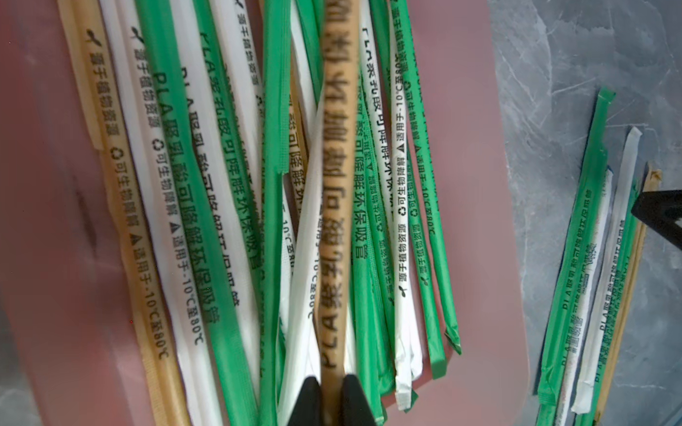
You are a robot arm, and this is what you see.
Input: which is deeper the surface at (660, 319) or the surface at (452, 390)
Output: The surface at (660, 319) is more distant.
Input: Along the viewing direction, how far away is the surface at (135, 346)? (Unit: centimetres)
Output: Maybe 12.3 cm.
Input: What distance separates the surface at (312, 49) from the camera? (Unit: centimetres)
Output: Estimated at 13.9 cm.
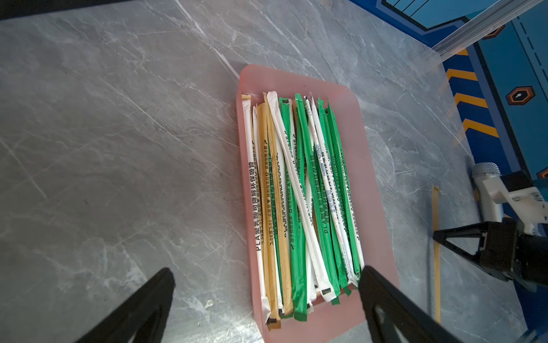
Input: Along the viewing direction, how far away is the surface at (207, 213)? (Unit: centimetres)
Output: Maybe 19.8 cm.
Input: What distance separates the surface at (425, 74) from the camera? (Unit: centimetres)
Output: Estimated at 53.3 cm.
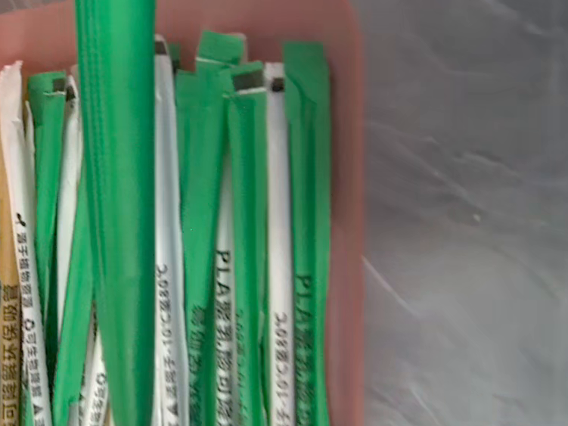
Input: Along the viewing direction, how far away is the surface at (20, 191)? (Unit: centimetres)
Output: Maybe 18.0 cm.
Input: What distance separates the surface at (247, 276) from the camera? (Unit: centimetres)
Output: Estimated at 16.7 cm.
